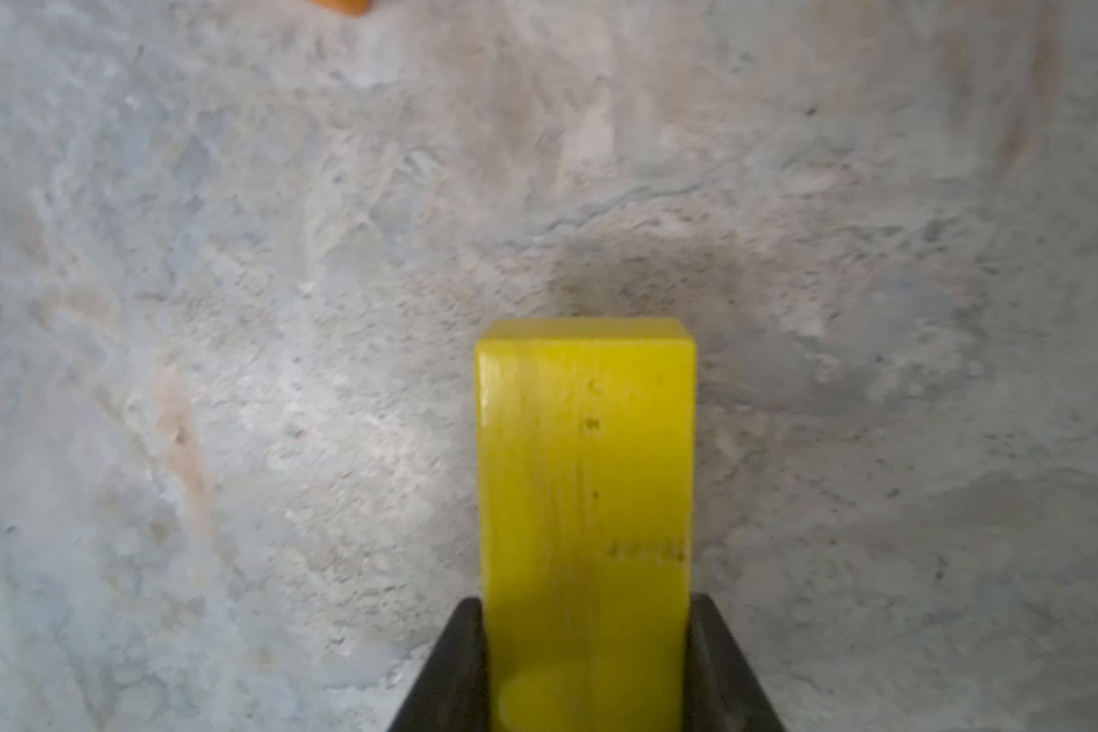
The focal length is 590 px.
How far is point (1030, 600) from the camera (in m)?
0.11
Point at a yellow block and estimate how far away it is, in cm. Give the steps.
Pixel: (586, 388)
Opposite edges: (482, 549), (689, 549)
Size in pixels = 689 - 482 = 207 px
True size ≈ 2.8 cm
Depth = focal length · true size / size in pixels = 590 · 2.8 / 207 = 8.0 cm
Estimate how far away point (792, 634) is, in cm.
11.6
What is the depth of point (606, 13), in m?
0.10
